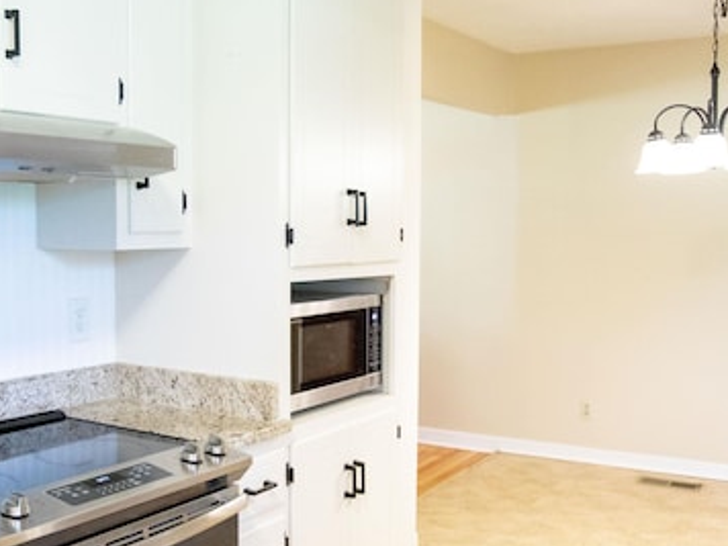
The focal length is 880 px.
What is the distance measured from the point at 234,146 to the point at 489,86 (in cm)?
309

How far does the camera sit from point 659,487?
4.85 meters

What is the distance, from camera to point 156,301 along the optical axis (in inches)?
102

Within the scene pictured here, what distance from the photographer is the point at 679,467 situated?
201 inches

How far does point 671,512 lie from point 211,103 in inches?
129

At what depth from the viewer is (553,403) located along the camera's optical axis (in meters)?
5.45

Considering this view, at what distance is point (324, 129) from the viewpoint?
255 centimetres

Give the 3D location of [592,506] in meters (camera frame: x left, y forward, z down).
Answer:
(-1.17, 4.52, 1.20)

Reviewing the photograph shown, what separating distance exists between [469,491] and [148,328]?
2660 millimetres

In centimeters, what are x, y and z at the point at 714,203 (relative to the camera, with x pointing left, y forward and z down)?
(-194, 497, -38)

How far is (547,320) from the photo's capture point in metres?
5.45

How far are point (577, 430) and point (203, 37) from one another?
378cm

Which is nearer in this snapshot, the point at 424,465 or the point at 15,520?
the point at 15,520

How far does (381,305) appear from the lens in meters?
2.98

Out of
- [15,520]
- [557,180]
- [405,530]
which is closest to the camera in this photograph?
[15,520]

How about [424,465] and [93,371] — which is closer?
[93,371]

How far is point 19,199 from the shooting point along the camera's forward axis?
2402 millimetres

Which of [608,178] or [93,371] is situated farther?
[608,178]

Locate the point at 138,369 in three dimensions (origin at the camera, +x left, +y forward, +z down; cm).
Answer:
(68, 261, 29)

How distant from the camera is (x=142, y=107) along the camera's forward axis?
7.56ft

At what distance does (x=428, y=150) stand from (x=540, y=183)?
78 centimetres

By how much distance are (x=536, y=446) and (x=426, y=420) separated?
0.76 m

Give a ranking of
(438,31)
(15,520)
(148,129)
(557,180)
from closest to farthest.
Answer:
(15,520)
(148,129)
(438,31)
(557,180)
